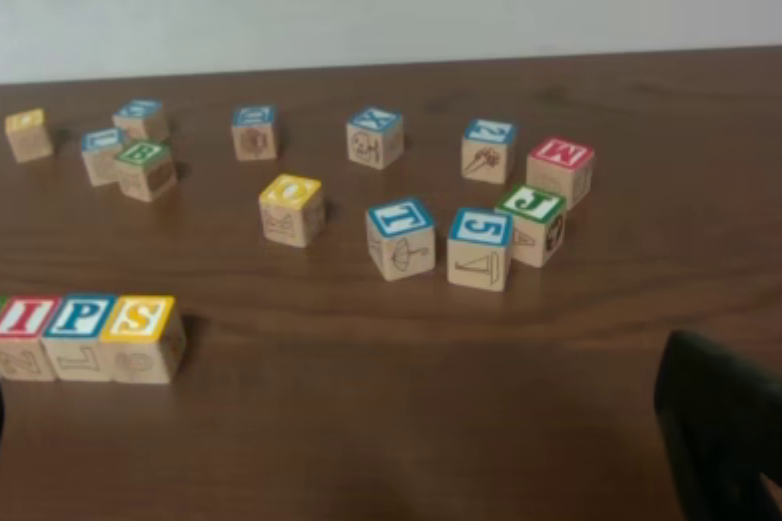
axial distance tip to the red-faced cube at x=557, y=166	28 cm
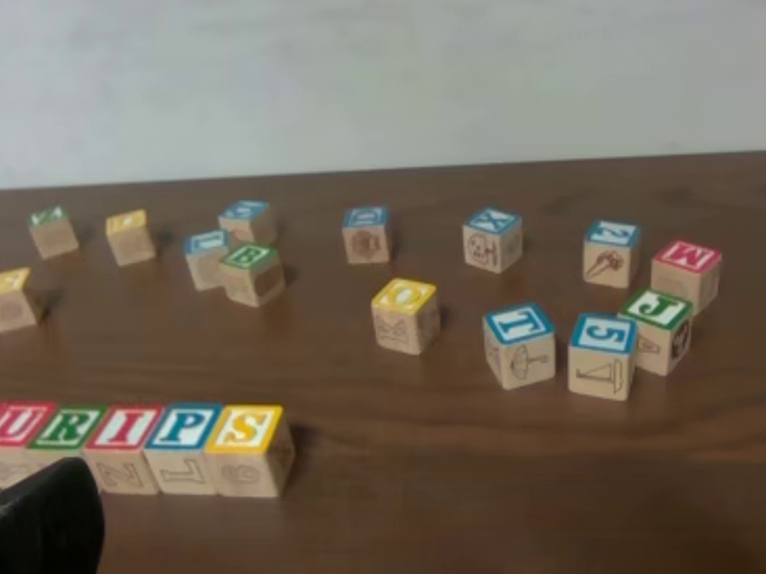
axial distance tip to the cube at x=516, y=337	23 cm
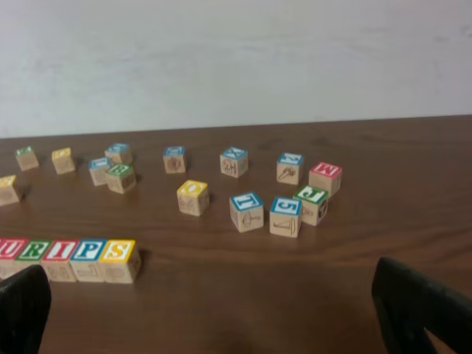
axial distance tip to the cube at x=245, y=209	23 cm
